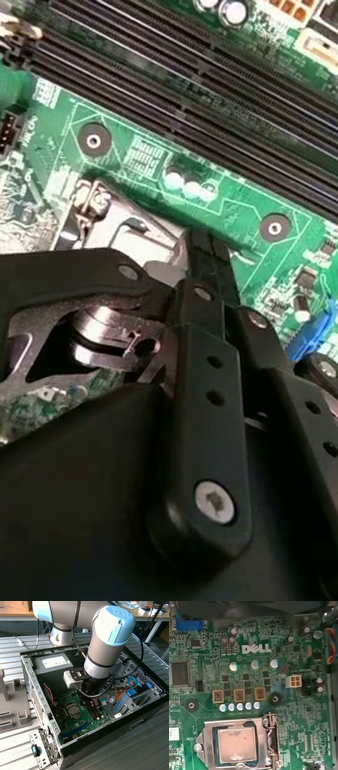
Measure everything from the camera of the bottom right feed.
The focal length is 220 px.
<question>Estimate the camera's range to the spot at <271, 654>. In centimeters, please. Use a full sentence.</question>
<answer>Measured from the camera, the spot at <271, 654> is 20.3 centimeters away.</answer>
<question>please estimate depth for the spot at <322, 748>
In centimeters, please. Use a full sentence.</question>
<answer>The spot at <322, 748> appears at a camera distance of 20.7 centimeters.</answer>
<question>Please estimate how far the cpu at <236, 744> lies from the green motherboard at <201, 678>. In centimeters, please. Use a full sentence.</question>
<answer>The cpu at <236, 744> and the green motherboard at <201, 678> sit about 6.4 centimeters from each other.</answer>
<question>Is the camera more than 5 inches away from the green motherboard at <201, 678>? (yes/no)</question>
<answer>yes</answer>
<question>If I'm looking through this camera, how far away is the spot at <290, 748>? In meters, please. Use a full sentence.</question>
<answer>In this image, the depth of the spot at <290, 748> is roughly 0.202 meters.</answer>
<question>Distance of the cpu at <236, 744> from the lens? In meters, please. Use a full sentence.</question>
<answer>The range from the camera to the cpu at <236, 744> is 0.188 meters.</answer>
